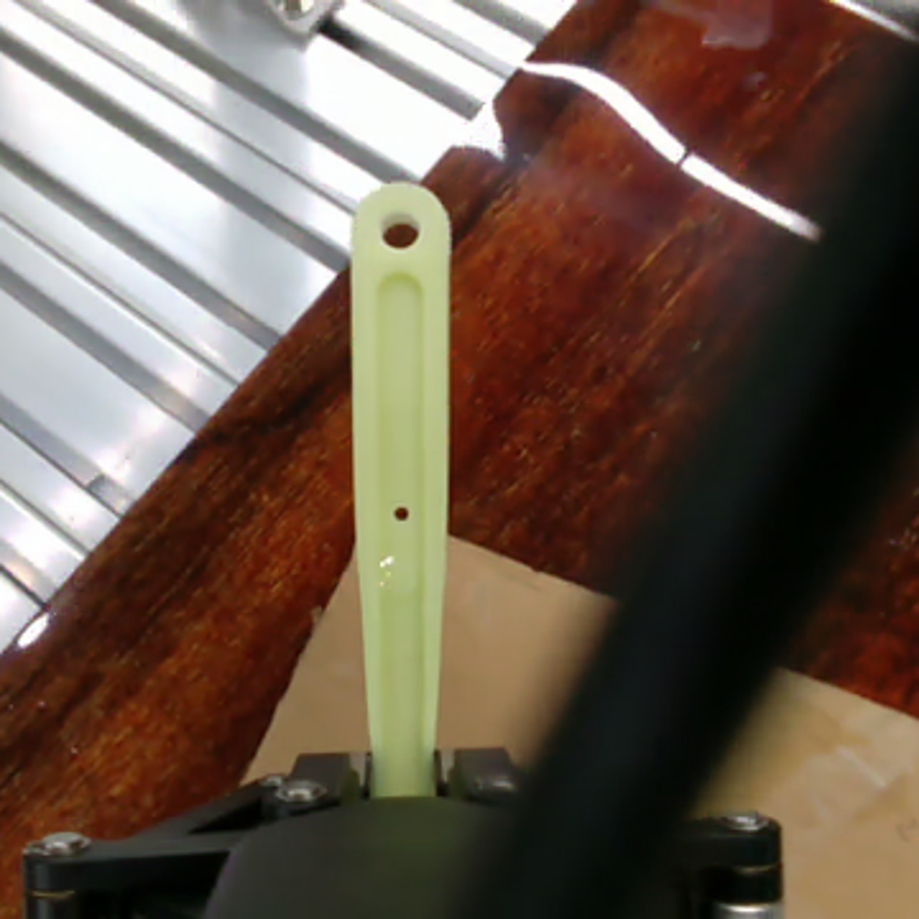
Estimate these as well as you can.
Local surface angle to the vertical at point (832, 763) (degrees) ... 88
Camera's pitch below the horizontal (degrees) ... 68
